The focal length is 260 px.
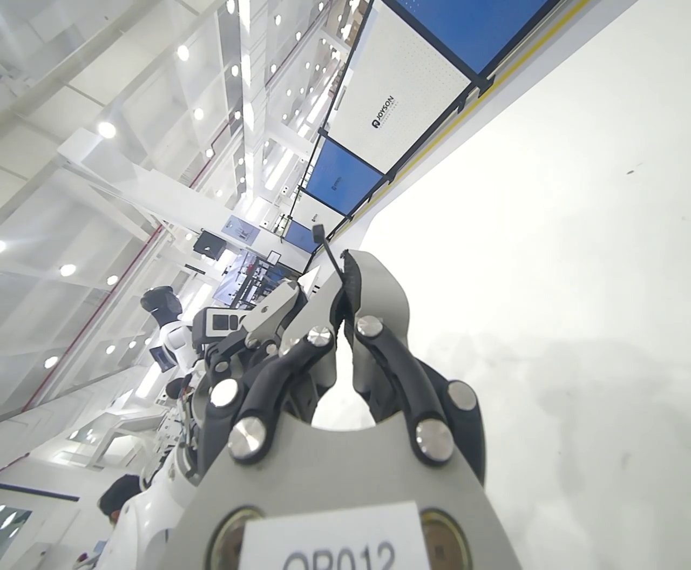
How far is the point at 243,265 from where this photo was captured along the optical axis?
4074mm

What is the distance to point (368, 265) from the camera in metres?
0.110

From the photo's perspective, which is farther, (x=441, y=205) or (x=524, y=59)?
(x=524, y=59)

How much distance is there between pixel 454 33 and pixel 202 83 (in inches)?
185.04

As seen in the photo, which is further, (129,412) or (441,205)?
(129,412)

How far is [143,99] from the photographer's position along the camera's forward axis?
368.9 cm

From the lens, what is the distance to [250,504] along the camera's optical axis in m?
0.051

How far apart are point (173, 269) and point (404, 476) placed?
6519 millimetres

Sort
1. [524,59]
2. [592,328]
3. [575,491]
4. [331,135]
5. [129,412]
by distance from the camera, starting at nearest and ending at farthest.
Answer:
[575,491]
[592,328]
[524,59]
[331,135]
[129,412]

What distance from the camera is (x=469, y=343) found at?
221 millimetres

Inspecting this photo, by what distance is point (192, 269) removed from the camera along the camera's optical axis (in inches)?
207.58

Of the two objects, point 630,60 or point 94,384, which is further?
point 94,384

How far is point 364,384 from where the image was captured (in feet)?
0.295

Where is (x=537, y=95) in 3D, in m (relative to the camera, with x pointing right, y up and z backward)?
(0.238, 0.222, -0.309)

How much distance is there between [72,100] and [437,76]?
4474 millimetres

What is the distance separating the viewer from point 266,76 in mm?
5324

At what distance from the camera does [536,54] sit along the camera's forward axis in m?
1.422

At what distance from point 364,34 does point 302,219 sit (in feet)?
9.476

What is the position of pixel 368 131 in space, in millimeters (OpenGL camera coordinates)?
(209, 1487, -2603)

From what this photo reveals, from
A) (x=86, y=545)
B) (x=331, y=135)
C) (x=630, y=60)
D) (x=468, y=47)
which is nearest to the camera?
(x=630, y=60)

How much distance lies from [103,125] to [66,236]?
1.829 metres

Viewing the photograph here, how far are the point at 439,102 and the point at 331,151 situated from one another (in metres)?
1.353

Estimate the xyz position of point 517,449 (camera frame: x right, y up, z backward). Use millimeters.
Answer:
(104, -111, -151)
